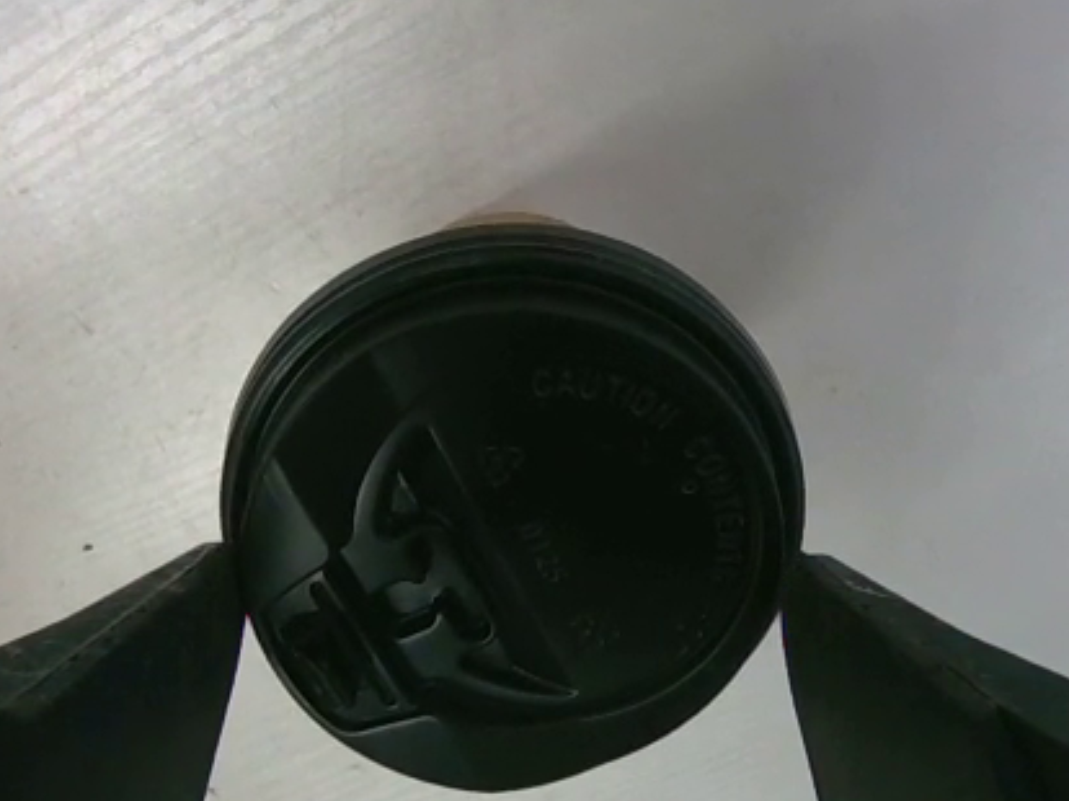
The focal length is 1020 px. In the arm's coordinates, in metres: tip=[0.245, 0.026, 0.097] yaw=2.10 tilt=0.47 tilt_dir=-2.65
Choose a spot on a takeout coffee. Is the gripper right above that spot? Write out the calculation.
Takeout coffee: pixel (515, 512)
Spot straight below the gripper: (509, 571)
Offset right in the image ≈ 0.000 m
Offset up in the image ≈ 0.012 m
Image right, in the arm's axes = (cos(yaw), sin(yaw)) = (cos(2.10), sin(2.10)) = (-0.505, 0.863)
Image up, in the arm's axes = (-sin(yaw), cos(yaw)) = (-0.863, -0.505)
Move = offset right × image right + offset up × image up = 0.000 × (-0.505, 0.863) + 0.012 × (-0.863, -0.505) = (-0.010, -0.006) m
New position = tip + move = (0.245, 0.026) + (-0.010, -0.006) = (0.235, 0.020) m
Length of the move = √((-0.010)² + (-0.006)²) = 0.012 m
Lined up (within 0.02 m)? 0.012 < 0.02, so yes
